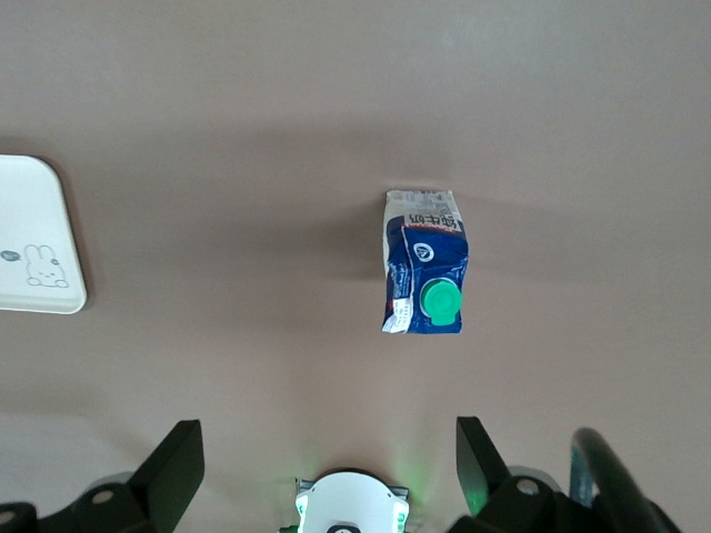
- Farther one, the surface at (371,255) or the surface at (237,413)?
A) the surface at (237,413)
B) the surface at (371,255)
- A) the surface at (237,413)
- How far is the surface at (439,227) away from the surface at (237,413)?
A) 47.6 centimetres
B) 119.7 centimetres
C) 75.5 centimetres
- A) 47.6 centimetres
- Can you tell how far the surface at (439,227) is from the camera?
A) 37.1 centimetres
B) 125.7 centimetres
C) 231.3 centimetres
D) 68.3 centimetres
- A) 37.1 centimetres
